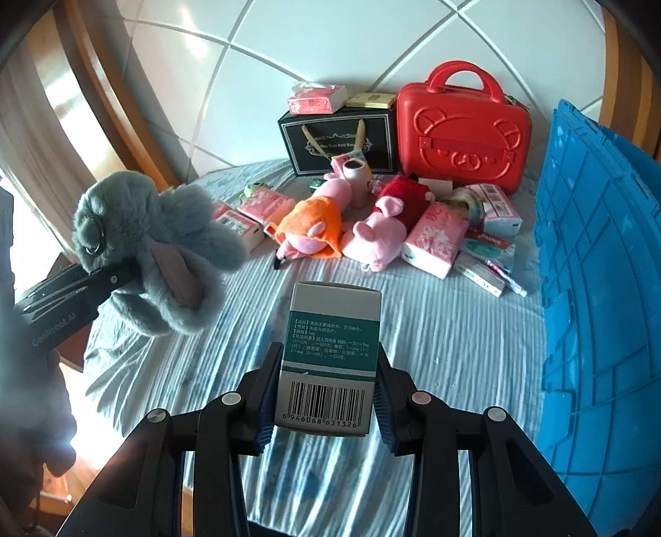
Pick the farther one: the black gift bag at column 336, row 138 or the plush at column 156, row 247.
black gift bag
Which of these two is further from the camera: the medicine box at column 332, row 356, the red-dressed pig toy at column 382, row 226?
red-dressed pig toy
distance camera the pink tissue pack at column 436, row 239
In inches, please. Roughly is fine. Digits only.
16
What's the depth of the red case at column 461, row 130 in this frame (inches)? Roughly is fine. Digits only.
16
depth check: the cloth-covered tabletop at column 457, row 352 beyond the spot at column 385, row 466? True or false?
True.
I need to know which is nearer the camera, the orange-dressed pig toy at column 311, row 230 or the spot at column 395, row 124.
orange-dressed pig toy at column 311, row 230
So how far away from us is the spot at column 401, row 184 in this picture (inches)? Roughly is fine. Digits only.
18
